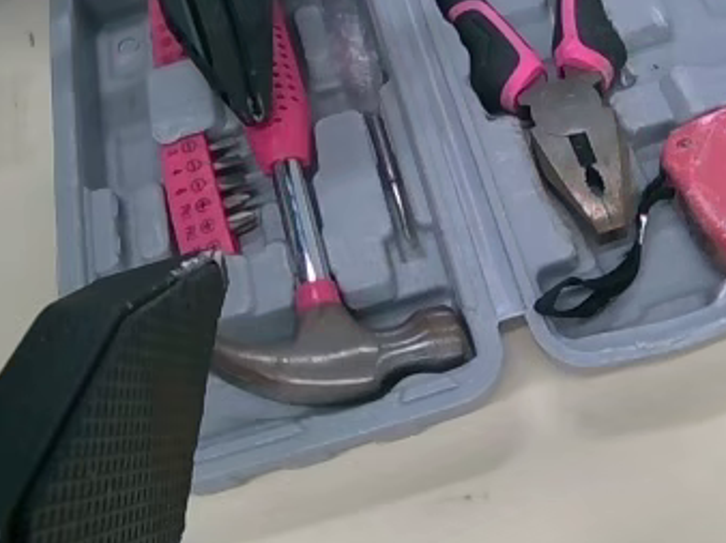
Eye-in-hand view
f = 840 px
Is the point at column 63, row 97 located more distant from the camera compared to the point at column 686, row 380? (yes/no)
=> Yes
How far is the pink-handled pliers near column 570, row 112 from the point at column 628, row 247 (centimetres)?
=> 5
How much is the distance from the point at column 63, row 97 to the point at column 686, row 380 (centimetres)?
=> 22
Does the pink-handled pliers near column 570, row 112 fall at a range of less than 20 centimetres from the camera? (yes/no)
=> No
